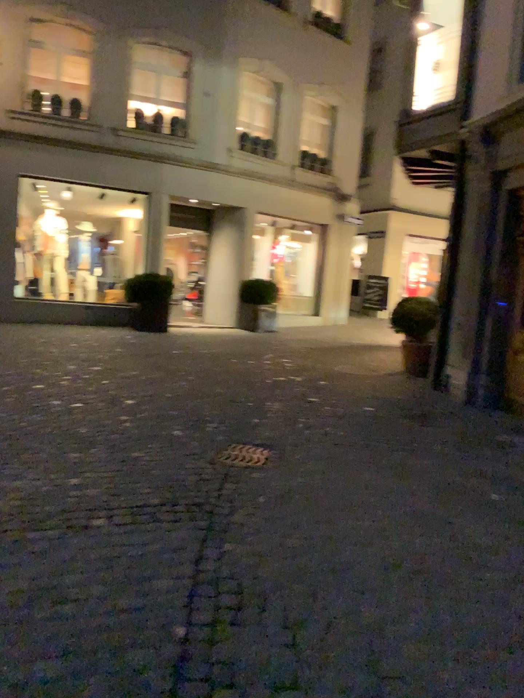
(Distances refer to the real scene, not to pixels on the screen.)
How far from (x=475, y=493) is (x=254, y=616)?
2051 millimetres

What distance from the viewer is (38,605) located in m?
2.21

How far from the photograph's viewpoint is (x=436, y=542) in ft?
9.92

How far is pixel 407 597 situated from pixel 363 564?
0.31m

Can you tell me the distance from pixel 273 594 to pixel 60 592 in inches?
34.1

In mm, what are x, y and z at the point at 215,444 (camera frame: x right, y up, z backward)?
(-357, -812, -4559)

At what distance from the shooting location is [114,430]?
4.59 m

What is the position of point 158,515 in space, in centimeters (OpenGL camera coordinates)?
(-56, -95, -314)

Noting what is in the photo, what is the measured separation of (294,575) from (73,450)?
2.04m

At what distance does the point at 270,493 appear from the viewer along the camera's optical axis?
3.61 metres

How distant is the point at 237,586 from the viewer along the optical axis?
250cm

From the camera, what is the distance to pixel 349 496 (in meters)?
3.62

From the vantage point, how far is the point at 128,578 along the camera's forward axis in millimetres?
2477

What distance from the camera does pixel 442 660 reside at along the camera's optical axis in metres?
2.07

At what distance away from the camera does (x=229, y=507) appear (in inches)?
132

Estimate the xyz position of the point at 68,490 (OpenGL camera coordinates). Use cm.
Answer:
(-111, -86, -333)
